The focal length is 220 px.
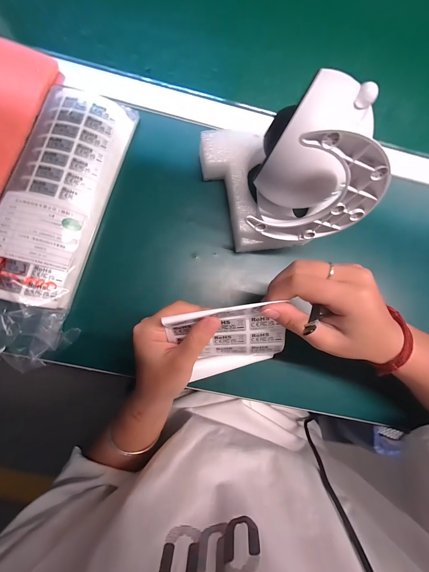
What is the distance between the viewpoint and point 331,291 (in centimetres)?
16.2

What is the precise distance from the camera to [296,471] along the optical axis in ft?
0.747

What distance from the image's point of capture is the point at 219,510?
19.4 cm

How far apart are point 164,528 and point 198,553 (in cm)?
3.1

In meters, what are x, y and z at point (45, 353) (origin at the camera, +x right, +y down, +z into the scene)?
(-0.195, 0.078, 0.258)

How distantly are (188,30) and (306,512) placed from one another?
1.528 m

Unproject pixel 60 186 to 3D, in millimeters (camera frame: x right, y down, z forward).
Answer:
(-178, -115, 259)

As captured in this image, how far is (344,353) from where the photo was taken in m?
0.177

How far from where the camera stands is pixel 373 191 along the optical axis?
0.197 meters

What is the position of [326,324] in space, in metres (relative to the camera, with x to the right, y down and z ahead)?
(0.088, 0.030, 0.177)

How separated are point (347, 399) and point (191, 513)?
0.740ft

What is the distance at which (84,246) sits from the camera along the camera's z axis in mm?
270

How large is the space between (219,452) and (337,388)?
176 mm

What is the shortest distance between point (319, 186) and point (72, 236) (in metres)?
0.271

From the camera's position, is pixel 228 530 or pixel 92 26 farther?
pixel 92 26

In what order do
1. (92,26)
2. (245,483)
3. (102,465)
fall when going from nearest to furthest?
1. (245,483)
2. (102,465)
3. (92,26)

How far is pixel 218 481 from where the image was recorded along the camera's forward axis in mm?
216

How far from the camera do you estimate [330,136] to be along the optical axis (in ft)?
0.509

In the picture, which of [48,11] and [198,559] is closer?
[198,559]

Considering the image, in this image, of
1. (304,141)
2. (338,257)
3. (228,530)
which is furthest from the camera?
(338,257)

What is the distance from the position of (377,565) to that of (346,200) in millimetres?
281

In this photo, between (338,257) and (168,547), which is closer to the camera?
(168,547)

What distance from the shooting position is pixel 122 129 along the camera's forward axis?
290 mm
